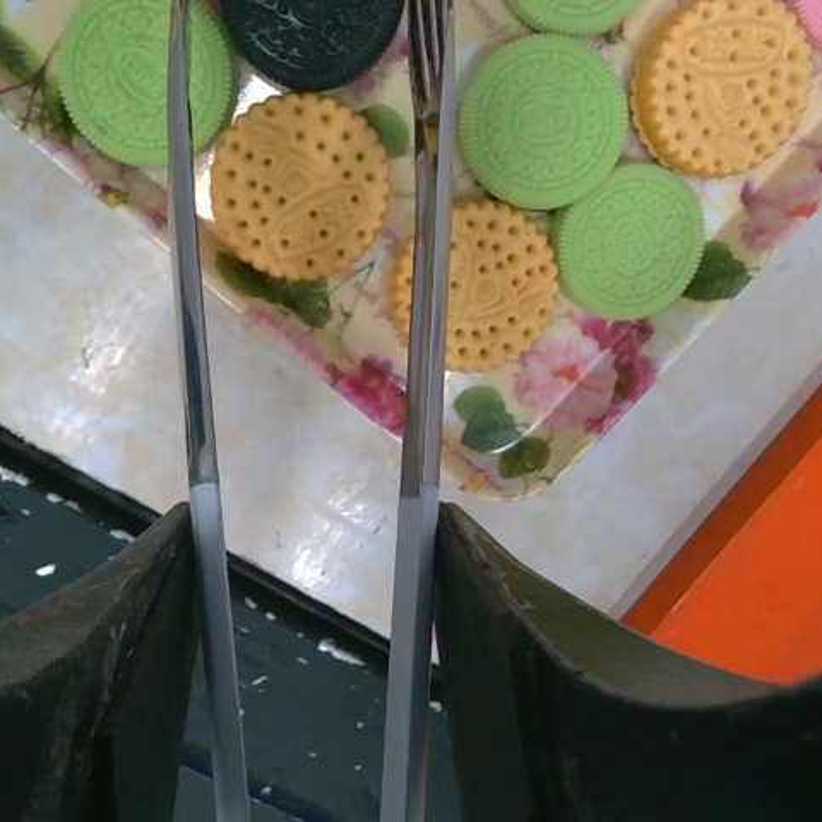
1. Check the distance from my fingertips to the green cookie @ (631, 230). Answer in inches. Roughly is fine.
About 5 inches.
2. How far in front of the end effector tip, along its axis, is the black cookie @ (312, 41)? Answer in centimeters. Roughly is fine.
Around 11 centimeters forward.
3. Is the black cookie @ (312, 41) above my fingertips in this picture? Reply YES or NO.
YES.
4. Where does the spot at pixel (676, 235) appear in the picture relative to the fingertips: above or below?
The spot at pixel (676, 235) appears above the fingertips in the picture.
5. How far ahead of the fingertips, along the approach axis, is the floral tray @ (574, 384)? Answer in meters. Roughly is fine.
The floral tray @ (574, 384): 0.07 meters.
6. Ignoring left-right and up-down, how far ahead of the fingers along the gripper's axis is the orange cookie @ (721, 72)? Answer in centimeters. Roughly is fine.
It's 12 centimeters.
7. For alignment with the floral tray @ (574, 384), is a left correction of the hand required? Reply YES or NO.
NO
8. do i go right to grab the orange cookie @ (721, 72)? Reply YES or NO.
YES
